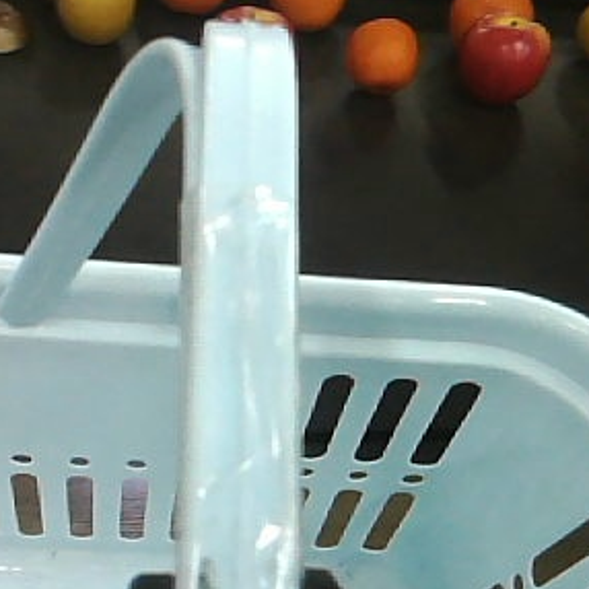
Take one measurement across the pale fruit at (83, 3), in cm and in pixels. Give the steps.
Physical span ≈ 8.0 cm
Edge pixels: (56, 3), (134, 3)
Span in the image = 134 − 56 = 78 px
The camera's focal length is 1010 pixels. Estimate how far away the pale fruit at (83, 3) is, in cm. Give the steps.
Depth = focal length × physical span / span in the image = 1010 × 8.0 / 78 = 103.6 cm
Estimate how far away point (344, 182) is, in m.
0.962
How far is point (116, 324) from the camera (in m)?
0.249
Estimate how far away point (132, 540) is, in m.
0.347
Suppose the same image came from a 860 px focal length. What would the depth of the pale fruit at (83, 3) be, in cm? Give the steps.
Depth = focal length × physical span / span in the image = 860 × 8.0 / 78 = 88.2 cm
